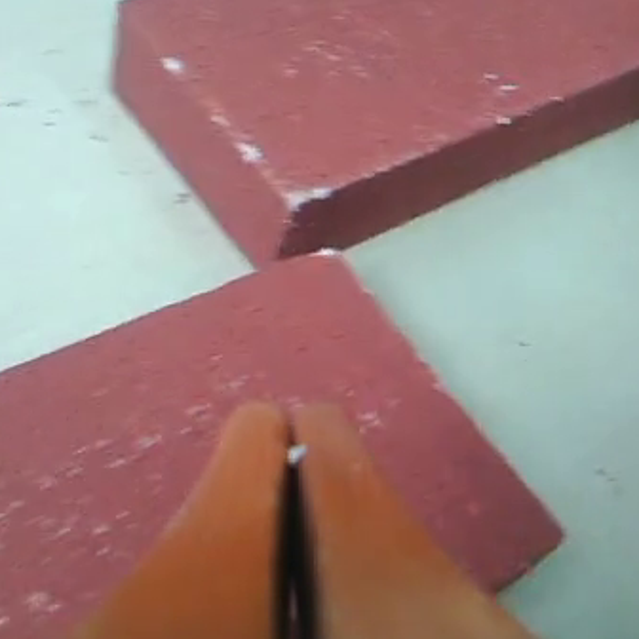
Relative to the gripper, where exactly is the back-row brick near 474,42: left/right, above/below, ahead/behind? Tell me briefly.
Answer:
Shift 85 mm right, 2 mm up and 320 mm forward.
